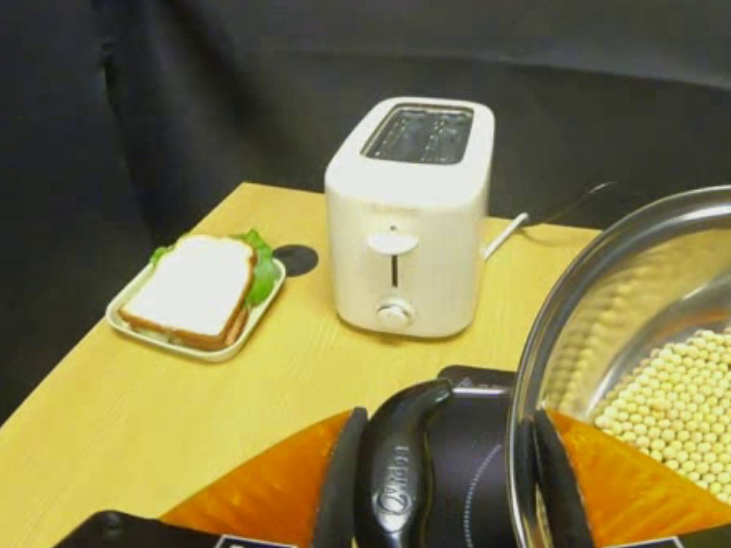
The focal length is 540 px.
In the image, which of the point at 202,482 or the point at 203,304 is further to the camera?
the point at 203,304

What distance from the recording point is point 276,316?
45.0 centimetres

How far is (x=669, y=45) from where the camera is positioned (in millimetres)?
495

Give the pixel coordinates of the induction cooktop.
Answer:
(456, 512)

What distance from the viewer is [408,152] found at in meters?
0.39

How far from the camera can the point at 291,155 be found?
0.68 meters

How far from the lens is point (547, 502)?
0.346ft

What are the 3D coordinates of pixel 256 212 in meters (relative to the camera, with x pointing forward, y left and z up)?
(0.599, 0.127, 0.077)

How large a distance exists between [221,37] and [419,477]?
642 millimetres

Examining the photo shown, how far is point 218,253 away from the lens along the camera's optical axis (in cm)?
44.6

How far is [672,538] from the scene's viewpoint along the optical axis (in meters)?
0.07

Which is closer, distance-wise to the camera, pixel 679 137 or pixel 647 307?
pixel 647 307

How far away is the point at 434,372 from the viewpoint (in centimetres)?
40.0

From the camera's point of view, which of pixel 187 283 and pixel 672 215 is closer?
pixel 672 215

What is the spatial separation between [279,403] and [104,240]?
50.3 centimetres

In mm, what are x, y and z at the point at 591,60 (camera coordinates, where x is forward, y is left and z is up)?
(531, -262, 283)

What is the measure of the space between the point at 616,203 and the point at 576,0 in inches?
11.94

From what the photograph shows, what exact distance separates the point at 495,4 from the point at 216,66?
0.36 m
